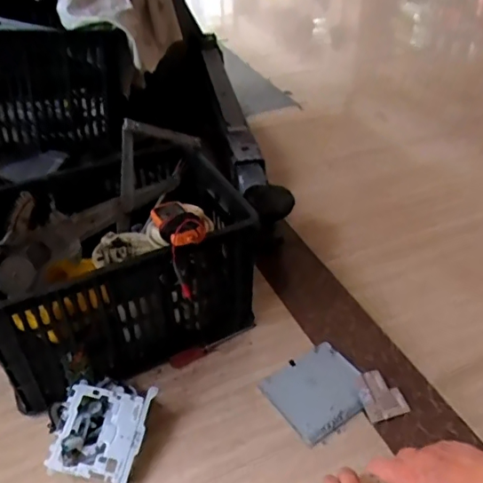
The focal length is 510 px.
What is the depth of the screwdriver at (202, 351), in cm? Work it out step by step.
Edge pixels: (171, 366), (254, 322)
Physical span parallel to the image plane: about 18.7 cm
Span in pixels = sqrt((254 - 171)^2 + (366 - 322)^2) = 94 px
Distance = focal length * physical span / span in pixels = 510 * 18.7 / 94 = 101.5 cm
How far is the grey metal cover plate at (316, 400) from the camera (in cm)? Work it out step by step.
Edge pixels: (284, 417), (354, 366)
Physical span parallel to the image plane: about 16.2 cm
Span in pixels = sqrt((354 - 284)^2 + (417 - 366)^2) = 87 px
Distance = focal length * physical span / span in pixels = 510 * 16.2 / 87 = 95.0 cm
